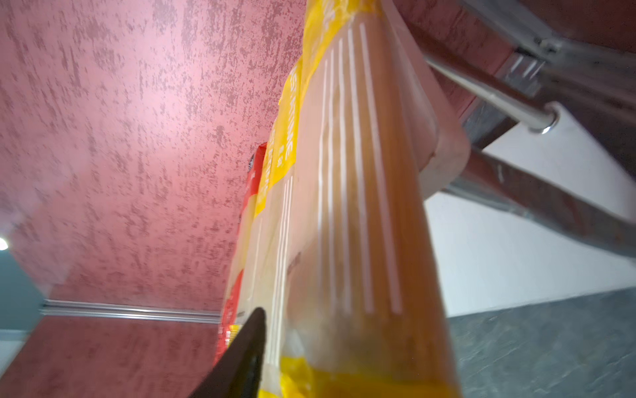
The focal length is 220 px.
How far off is the spot at column 423, row 144 from whoever took this picture? No need to be exact. Don't use digits. Eight centimetres
Please identify which of the spot at column 342, row 75 and the spot at column 198, row 244 is nearest the camera. The spot at column 342, row 75
The spot at column 578, row 122 and the spot at column 486, row 63: how much farther off is the second one? No need to be exact. Don't use digits. Seventeen centimetres
